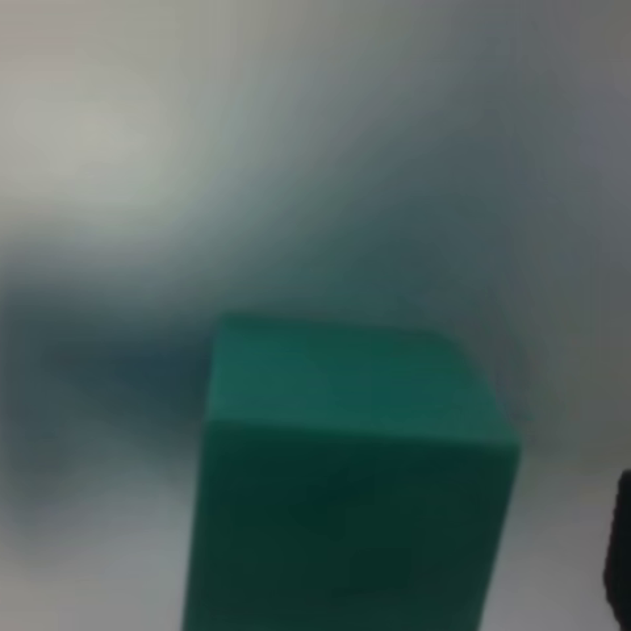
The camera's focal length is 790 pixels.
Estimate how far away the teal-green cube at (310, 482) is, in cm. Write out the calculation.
Actual span ≈ 4.2 cm
Edge pixels: (200, 472), (508, 500)
Span in pixels = √((508 − 200)² + (500 − 472)²) = 309 px
Depth = focal length × actual span ÷ span in pixels = 790 × 4.2 ÷ 309 = 10.7 cm
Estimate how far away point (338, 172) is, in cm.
14.3
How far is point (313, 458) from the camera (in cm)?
10.7
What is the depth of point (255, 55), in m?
0.138
